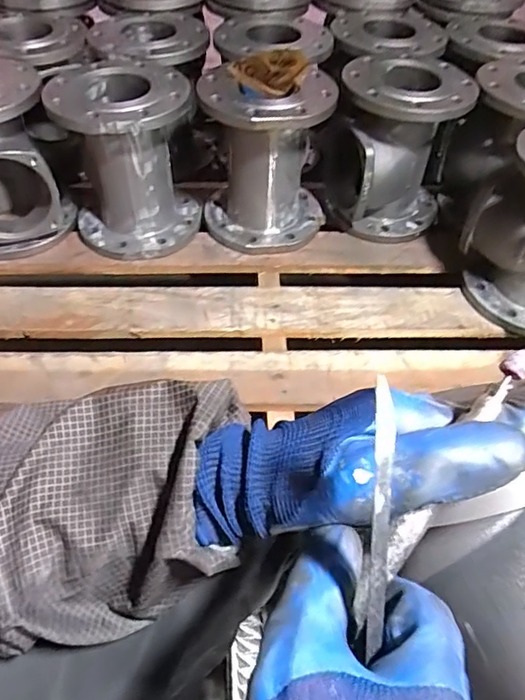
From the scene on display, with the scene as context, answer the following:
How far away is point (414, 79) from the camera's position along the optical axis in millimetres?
833

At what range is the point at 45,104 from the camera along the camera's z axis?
767 millimetres

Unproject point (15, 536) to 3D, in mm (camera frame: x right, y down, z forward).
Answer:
(-112, 85, 242)

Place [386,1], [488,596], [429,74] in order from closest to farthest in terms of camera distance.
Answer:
[488,596]
[429,74]
[386,1]

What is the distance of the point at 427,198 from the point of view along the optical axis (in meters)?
1.018

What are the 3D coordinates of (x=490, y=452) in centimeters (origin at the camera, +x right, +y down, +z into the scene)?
(9.2, 4.1, 21.4)

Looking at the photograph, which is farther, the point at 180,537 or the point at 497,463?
the point at 180,537

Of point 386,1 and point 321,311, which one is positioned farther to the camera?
point 386,1

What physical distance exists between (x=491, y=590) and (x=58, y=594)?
0.709 ft

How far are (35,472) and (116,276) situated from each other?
0.723 metres

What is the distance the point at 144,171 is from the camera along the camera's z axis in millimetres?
849

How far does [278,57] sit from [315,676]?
79.2cm

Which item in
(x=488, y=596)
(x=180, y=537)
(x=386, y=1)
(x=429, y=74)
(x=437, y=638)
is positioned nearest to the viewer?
(x=437, y=638)

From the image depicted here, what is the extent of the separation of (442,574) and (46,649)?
0.705ft

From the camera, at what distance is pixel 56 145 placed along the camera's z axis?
105.4 centimetres

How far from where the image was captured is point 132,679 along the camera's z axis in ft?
0.976

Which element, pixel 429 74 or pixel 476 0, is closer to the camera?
pixel 429 74

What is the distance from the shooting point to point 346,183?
97.6 centimetres

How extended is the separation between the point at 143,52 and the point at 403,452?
900 mm

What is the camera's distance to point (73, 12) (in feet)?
3.363

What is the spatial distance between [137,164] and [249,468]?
714 mm

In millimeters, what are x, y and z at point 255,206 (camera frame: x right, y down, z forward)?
(-13, -248, 916)

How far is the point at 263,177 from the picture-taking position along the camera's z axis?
0.882 m
